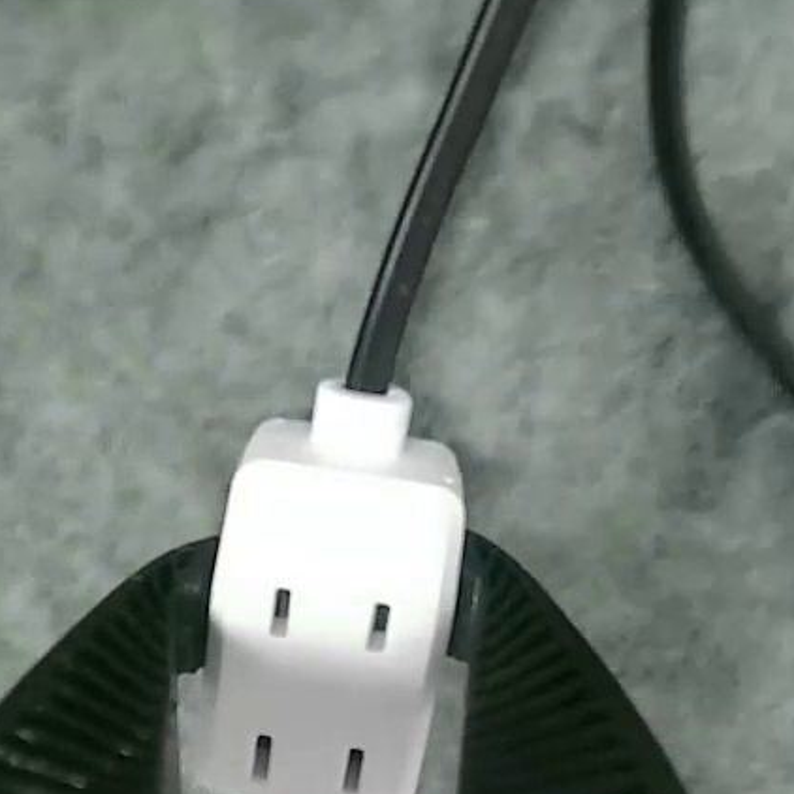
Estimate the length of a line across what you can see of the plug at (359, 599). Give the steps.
Real span ≈ 3.1 cm
Endpoints: (214, 581), (453, 611)
Span in pixels = √((453 − 214)² + (611 − 581)²) = 241 px
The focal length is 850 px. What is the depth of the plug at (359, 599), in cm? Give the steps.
Distance = focal length × real span / span in pixels = 850 × 3.1 / 241 = 10.9 cm
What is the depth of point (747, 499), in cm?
12.6
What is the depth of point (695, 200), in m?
0.106
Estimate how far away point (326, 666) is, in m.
0.112
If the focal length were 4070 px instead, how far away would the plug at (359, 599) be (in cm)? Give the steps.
Distance = focal length × real span / span in pixels = 4070 × 3.1 / 241 = 52.4 cm
